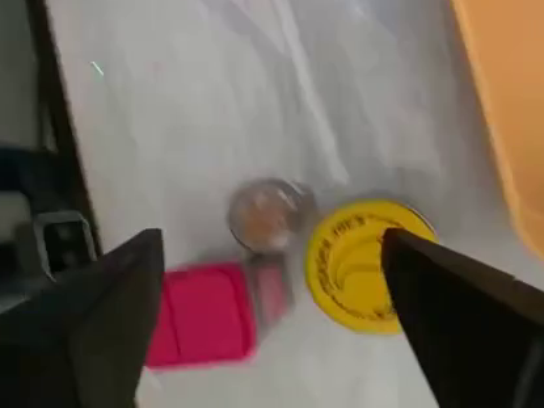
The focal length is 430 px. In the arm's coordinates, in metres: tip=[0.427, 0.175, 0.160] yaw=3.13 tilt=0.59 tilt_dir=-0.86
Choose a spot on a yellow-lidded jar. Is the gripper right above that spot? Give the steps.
Yellow-lidded jar: pixel (358, 265)
Spot straight below the gripper: (322, 232)
Offset right in the image ≈ 0.012 m
Offset up in the image ≈ -0.011 m
Image right, in the arm's axes = (cos(yaw), sin(yaw)) = (cos(3.13), sin(3.13)) = (-1.000, 0.012)
Image up, in the arm's axes = (-sin(yaw), cos(yaw)) = (-0.012, -1.000)
Move = offset right × image right + offset up × image up = 0.012 × (-1.000, 0.012) + (-0.011) × (-0.012, -1.000) = (-0.012, 0.011) m
Target = tip + move = (0.427, 0.175) + (-0.012, 0.011) = (0.415, 0.186) m
Length of the move = √((-0.012)² + 0.011²) = 0.016 m
Lined up (within 0.02 m)? 0.016 < 0.02, so yes
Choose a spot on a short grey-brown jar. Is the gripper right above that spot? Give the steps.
Short grey-brown jar: pixel (266, 214)
Spot straight below the gripper: (322, 232)
Offset right in the image ≈ -0.040 m
Offset up in the image ≈ 0.006 m
Image right, in the arm's axes = (cos(yaw), sin(yaw)) = (cos(3.13), sin(3.13)) = (-1.000, 0.012)
Image up, in the arm's axes = (-sin(yaw), cos(yaw)) = (-0.012, -1.000)
Move = offset right × image right + offset up × image up = -0.040 × (-1.000, 0.012) + 0.006 × (-0.012, -1.000) = (0.040, -0.006) m
Target = tip + move = (0.427, 0.175) + (0.040, -0.006) = (0.467, 0.169) m
Length of the move = √(0.040² + (-0.006)²) = 0.040 m
Lined up (within 0.02 m)? 0.040 ≥ 0.02, so no
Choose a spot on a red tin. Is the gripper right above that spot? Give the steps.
Red tin: pixel (201, 314)
Spot straight below the gripper: (322, 232)
Offset right in the image ≈ -0.065 m
Offset up in the image ≈ -0.042 m
Image right, in the arm's axes = (cos(yaw), sin(yaw)) = (cos(3.13), sin(3.13)) = (-1.000, 0.012)
Image up, in the arm's axes = (-sin(yaw), cos(yaw)) = (-0.012, -1.000)
Move = offset right × image right + offset up × image up = -0.065 × (-1.000, 0.012) + (-0.042) × (-0.012, -1.000) = (0.066, 0.041) m
Target = tip + move = (0.427, 0.175) + (0.066, 0.041) = (0.493, 0.216) m
Length of the move = √(0.066² + 0.041²) = 0.078 m
Lined up (within 0.02 m)? 0.078 ≥ 0.02, so no
